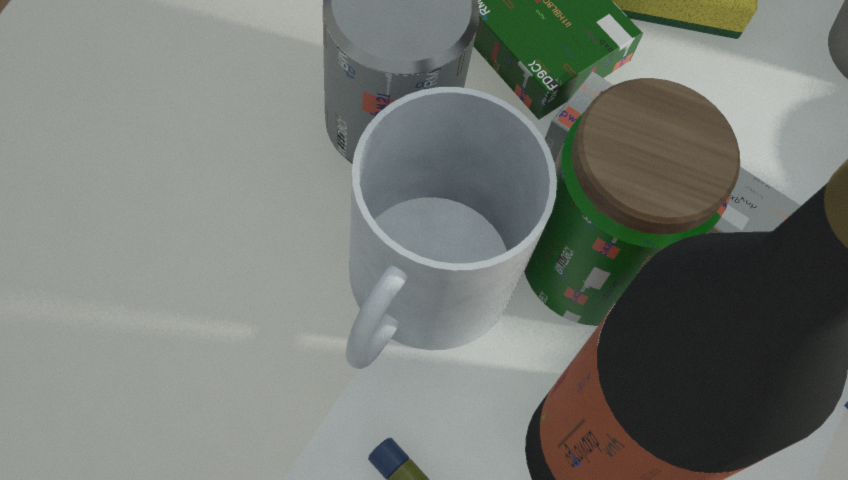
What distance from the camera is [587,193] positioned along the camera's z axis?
42.1cm

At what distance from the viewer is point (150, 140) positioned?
0.548 meters

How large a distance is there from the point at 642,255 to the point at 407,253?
0.340ft

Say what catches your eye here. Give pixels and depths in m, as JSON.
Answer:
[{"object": "jar", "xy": [630, 192], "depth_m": 0.411}]

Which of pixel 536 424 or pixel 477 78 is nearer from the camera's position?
pixel 536 424

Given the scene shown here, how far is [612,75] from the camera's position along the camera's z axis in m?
0.590

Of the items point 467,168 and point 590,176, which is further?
point 467,168

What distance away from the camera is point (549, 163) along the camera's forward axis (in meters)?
0.435

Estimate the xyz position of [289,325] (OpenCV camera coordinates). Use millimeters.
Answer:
(-69, 44, 512)

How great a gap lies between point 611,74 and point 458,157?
5.60 inches

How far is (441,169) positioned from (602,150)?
0.381 ft

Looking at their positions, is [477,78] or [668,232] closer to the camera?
[668,232]

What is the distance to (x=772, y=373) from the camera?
288mm

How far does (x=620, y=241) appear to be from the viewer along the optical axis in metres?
0.425

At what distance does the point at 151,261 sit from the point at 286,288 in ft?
0.237

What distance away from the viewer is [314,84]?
571 mm

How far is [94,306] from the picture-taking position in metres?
0.508

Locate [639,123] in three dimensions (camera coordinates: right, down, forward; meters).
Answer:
(0.092, -0.050, 0.424)
